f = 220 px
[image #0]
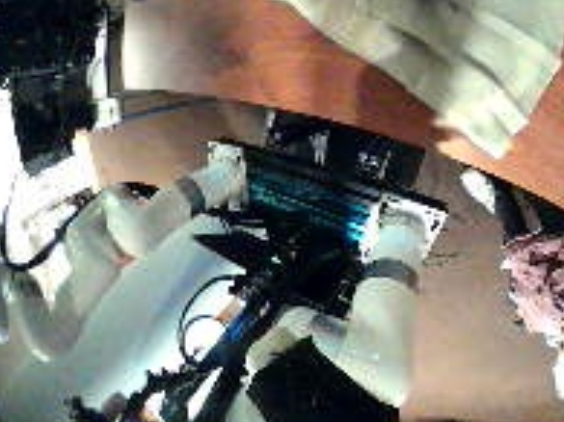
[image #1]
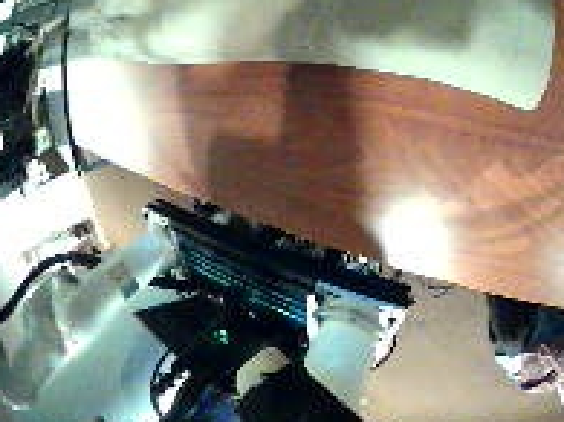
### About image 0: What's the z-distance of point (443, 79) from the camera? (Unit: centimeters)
19.6

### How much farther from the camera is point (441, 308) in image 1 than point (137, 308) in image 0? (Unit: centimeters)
21.7

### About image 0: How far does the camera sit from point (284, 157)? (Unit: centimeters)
49.0

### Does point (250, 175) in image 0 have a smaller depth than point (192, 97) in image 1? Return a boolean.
False

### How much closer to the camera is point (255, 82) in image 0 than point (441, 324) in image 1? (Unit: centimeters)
65.5

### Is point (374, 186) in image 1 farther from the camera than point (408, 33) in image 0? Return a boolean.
False

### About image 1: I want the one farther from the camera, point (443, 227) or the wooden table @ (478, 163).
point (443, 227)

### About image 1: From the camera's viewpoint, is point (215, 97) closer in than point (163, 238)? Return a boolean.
True

